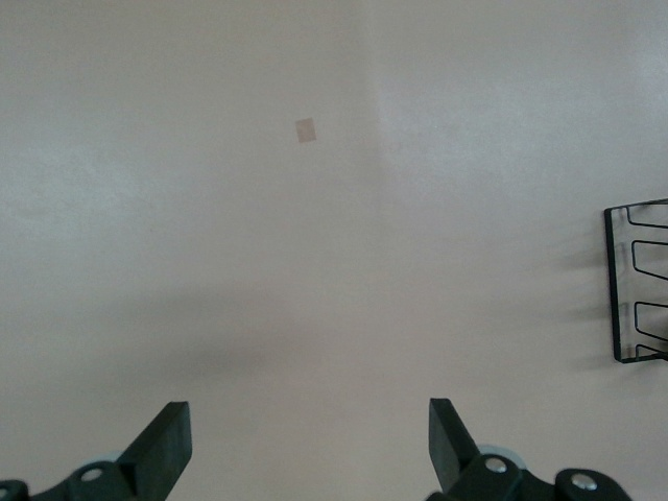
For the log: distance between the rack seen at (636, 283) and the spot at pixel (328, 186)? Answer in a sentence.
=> A string stretched from the rack seen at (636, 283) to the spot at pixel (328, 186) would measure 0.462 m.
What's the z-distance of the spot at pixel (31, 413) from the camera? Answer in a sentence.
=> In this image, the depth of the spot at pixel (31, 413) is roughly 0.584 m.
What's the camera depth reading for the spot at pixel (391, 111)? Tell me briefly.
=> The spot at pixel (391, 111) sits 0.544 m from the camera.
